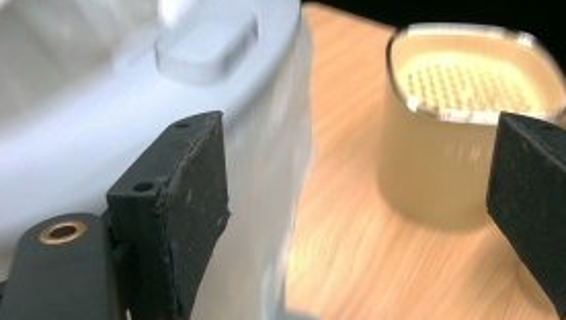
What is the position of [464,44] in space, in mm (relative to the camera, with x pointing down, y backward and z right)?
(-110, -405, 172)

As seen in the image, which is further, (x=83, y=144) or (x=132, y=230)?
(x=83, y=144)

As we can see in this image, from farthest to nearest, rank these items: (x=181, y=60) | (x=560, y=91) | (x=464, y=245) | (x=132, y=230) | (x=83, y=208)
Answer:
(x=464, y=245), (x=560, y=91), (x=181, y=60), (x=83, y=208), (x=132, y=230)

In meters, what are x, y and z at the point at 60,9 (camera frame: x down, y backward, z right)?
(-0.081, -0.250, -0.119)

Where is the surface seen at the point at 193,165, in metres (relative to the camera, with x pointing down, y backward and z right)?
(0.001, -0.083, -0.016)

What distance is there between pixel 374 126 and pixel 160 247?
0.46 metres

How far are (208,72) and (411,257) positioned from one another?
297 millimetres

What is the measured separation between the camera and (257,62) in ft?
0.46

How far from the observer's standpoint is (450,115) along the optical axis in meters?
0.31

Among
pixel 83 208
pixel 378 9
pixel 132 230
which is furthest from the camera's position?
pixel 378 9

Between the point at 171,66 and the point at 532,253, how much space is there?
0.10 m

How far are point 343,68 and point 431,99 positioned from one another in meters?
0.25

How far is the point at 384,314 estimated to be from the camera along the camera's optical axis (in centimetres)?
33.6

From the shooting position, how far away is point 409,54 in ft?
1.31

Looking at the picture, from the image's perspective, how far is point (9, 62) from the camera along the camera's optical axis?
10.36 inches

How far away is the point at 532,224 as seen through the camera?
8.3cm

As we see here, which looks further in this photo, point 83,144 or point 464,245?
point 464,245

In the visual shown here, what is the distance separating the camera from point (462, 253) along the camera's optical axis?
1.220ft

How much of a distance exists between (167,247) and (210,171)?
2.3cm

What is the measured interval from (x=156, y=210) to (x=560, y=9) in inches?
43.87

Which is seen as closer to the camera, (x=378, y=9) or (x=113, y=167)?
(x=113, y=167)

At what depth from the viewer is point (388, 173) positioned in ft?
1.30

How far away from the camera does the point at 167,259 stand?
0.07 meters
